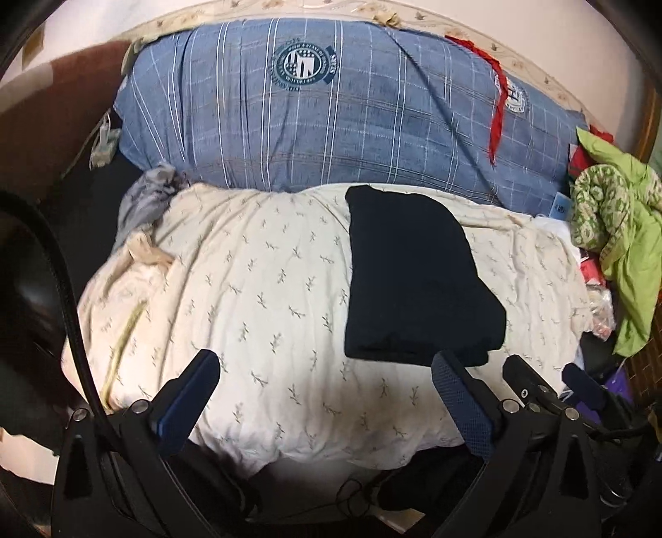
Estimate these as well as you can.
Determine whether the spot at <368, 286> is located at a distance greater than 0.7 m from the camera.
nope

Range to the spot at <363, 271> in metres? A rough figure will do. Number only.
0.35

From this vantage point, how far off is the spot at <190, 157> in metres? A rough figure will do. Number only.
0.52

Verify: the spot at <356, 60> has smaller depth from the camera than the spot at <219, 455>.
nope

